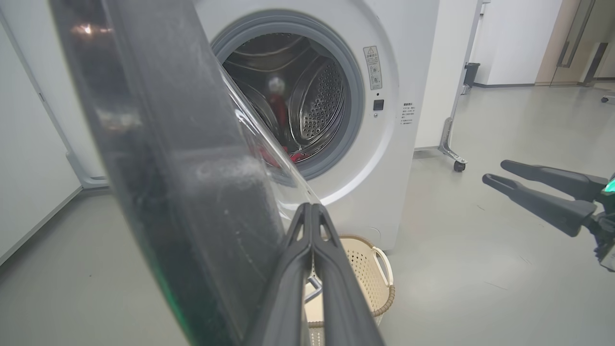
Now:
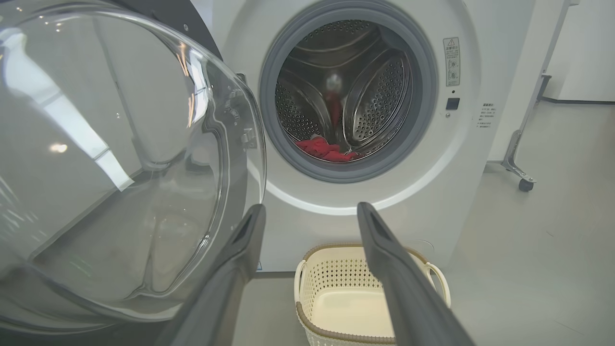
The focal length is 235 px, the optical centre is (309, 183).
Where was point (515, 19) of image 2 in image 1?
[421, 29]
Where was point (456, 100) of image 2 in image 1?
[381, 101]
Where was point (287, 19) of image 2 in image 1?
[215, 33]
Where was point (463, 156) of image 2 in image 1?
[393, 150]
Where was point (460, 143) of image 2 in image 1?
[388, 139]
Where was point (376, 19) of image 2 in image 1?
[301, 32]
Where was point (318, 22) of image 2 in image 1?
[247, 35]
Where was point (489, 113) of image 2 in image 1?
[409, 111]
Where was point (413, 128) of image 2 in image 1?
[348, 128]
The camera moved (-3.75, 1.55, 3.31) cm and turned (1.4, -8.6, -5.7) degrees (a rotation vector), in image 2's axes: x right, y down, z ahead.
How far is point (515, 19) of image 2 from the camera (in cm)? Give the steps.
Same point in image 1: (421, 29)
Lens distortion: too large to triangulate
Depth by eye: about 35.5 cm
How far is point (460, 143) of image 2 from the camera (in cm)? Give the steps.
Same point in image 1: (388, 139)
Lens distortion: small
Without the rotation = (388, 139) rotated by (-1.4, 8.6, 5.7) degrees = (433, 153)
Parallax in x = 433 - 460 = -27 px
Pixels from centre = 433 - 309 = 124 px
Depth = (focal length * move right - pixels from centre * move ahead) / parallax = (235 * (-3.75) - 124 * 3.31) / (-27) = (-881.25 - 410.44) / (-27) = -1291.69 / (-27) = 47.8 cm
